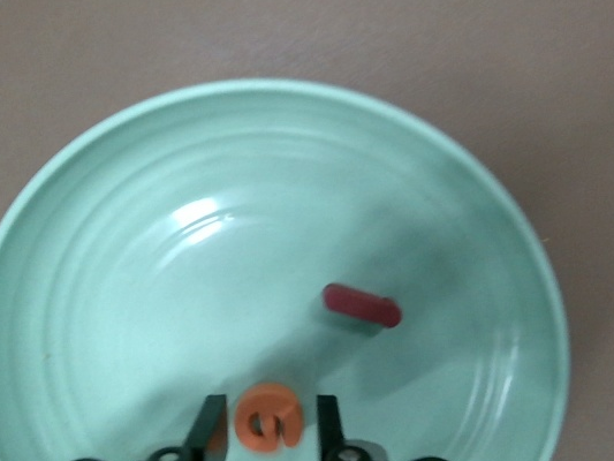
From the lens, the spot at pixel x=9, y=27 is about 15.1 cm away.
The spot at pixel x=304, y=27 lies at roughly 15.3 cm from the camera.
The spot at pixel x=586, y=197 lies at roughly 16.3 cm from the camera.
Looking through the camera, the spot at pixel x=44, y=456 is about 15.3 cm away.
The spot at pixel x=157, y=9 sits 15.1 cm from the camera.
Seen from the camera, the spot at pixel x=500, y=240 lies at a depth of 14.2 cm.
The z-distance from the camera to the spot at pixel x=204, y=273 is 15.8 cm.
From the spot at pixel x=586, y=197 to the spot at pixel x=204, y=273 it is 14.1 cm.
